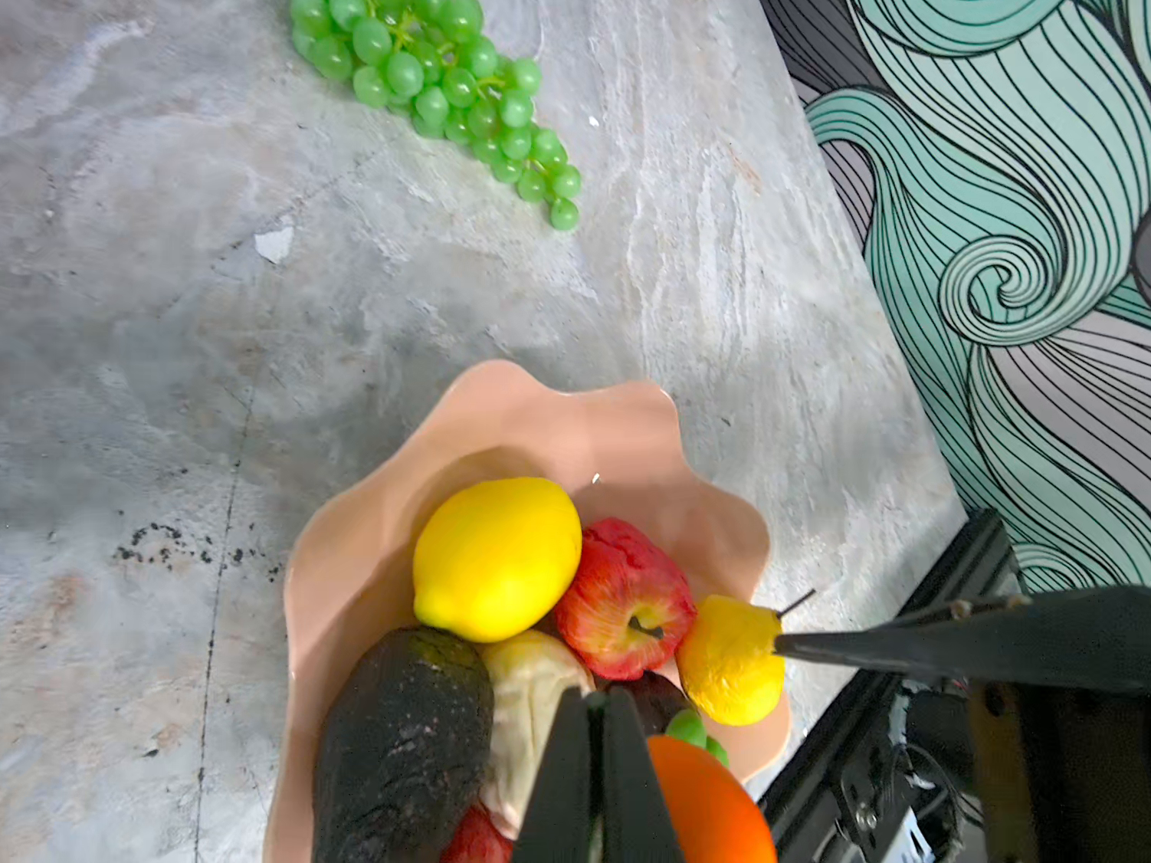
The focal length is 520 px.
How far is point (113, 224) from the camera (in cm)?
22.3
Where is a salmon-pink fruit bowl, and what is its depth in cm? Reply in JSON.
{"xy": [601, 439], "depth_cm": 28.5}
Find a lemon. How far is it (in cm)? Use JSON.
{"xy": [499, 545], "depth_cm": 20.6}
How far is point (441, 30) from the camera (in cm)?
27.1
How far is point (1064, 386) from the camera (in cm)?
53.6
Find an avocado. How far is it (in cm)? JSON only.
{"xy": [407, 730], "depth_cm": 16.1}
